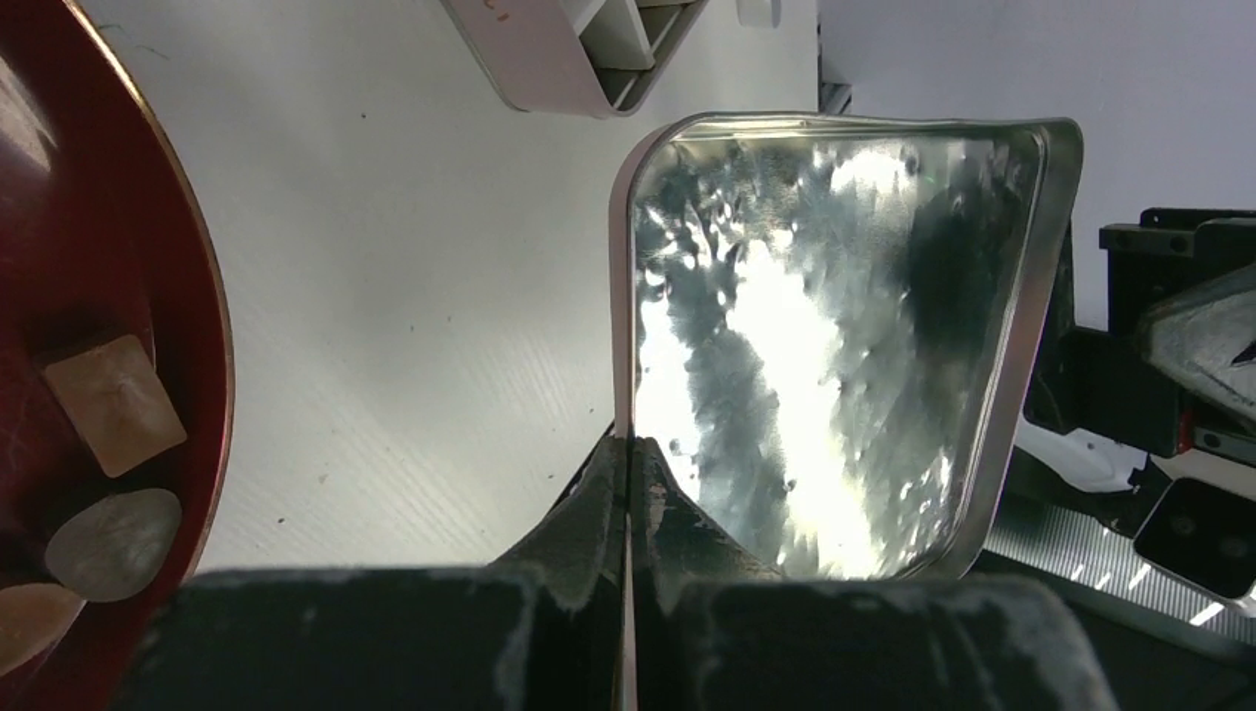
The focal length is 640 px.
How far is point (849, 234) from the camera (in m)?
0.178
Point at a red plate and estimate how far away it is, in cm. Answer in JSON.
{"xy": [107, 252], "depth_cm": 17.3}
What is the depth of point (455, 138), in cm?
26.8
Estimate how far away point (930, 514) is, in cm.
24.9
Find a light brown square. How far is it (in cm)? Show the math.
Position in the image: (107, 385)
Edges: (87, 351), (146, 460)
Span in pixels = √((146 - 87)² + (460 - 351)²) = 124 px
Actual span ≈ 3.5 cm
Depth = focal length × actual span / span in pixels = 640 × 3.5 / 124 = 18.1 cm
